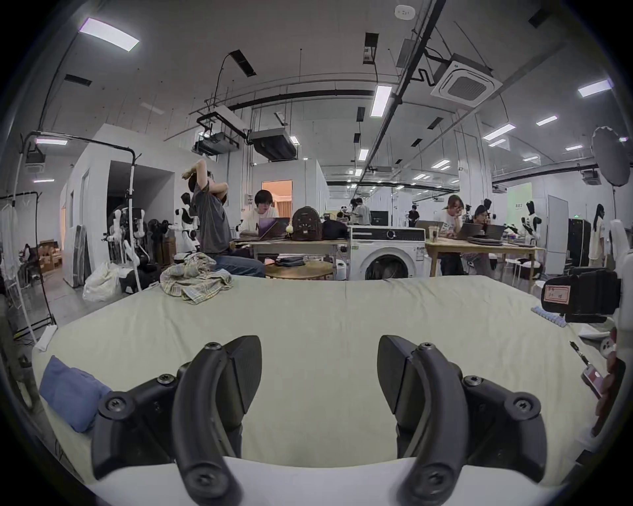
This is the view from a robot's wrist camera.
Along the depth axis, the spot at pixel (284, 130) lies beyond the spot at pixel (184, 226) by 1.4 meters.
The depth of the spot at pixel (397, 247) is 1.3 meters.
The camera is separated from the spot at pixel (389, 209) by 7.7 meters.
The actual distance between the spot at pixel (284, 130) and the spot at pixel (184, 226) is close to 3.7 meters.
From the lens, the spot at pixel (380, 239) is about 1.3 meters away.
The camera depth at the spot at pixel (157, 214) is 3.8 meters.
